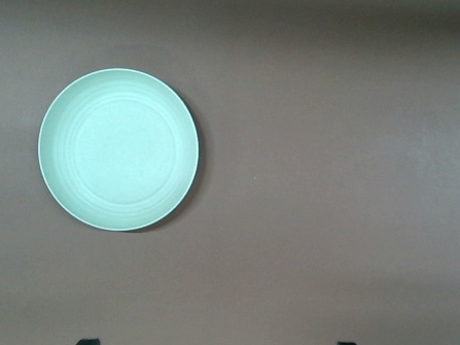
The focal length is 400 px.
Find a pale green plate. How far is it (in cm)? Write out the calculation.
Position in the image: (118, 139)
Edge pixels: (118, 69), (118, 230)
Size in the image = 230 − 69 = 161 px
True size ≈ 22.7 cm
Depth = focal length × true size ÷ size in the image = 400 × 22.7 ÷ 161 = 56.4 cm
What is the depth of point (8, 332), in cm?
58.8
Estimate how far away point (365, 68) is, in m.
0.575
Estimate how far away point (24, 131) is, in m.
0.581
